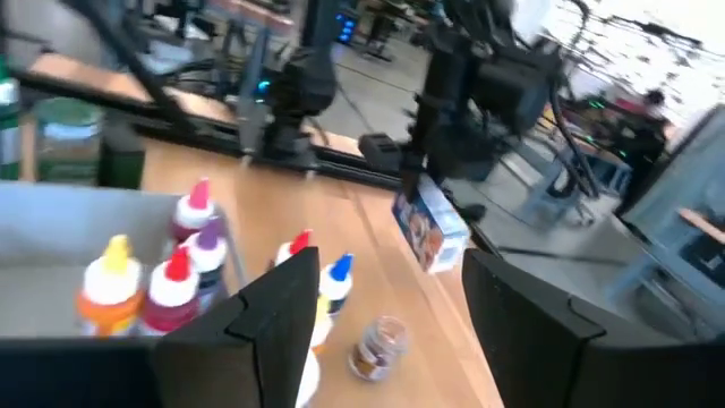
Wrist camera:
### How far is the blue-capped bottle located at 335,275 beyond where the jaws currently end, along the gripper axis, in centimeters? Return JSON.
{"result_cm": 16.4}

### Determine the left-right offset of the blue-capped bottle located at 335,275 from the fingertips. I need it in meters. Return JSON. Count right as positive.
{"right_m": -0.031}

